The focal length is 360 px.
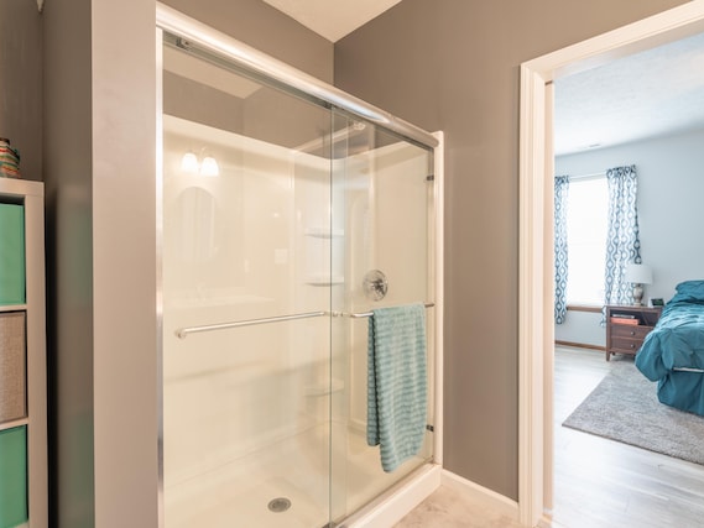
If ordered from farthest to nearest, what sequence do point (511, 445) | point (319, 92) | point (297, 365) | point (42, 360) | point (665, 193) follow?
point (665, 193)
point (297, 365)
point (511, 445)
point (319, 92)
point (42, 360)

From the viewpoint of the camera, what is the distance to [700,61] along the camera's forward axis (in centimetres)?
287

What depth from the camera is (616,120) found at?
4016mm

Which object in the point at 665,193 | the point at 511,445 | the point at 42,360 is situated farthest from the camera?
the point at 665,193

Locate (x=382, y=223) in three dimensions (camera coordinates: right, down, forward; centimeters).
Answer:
(15, -21, 182)

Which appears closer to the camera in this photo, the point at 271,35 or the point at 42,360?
the point at 42,360

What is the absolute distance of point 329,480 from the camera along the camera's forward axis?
5.30 ft

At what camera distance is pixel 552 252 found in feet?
5.58

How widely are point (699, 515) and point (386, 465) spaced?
5.09ft

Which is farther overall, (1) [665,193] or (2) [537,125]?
(1) [665,193]

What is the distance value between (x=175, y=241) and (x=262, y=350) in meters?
0.81

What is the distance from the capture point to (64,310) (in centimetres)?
98

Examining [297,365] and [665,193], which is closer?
[297,365]

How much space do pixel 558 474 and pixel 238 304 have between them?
81.2 inches

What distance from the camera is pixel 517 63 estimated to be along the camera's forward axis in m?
1.69

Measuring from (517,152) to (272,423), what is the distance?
192 centimetres

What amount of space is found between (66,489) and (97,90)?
107 centimetres

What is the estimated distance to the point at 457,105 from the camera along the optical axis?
1.90 meters

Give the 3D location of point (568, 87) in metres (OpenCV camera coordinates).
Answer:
(1.87, -1.54, 3.23)

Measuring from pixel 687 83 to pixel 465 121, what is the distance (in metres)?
2.77

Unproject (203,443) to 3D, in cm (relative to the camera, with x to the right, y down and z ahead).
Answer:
(-78, 93, 184)

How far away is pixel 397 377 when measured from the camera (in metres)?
1.66

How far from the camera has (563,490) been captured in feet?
6.46
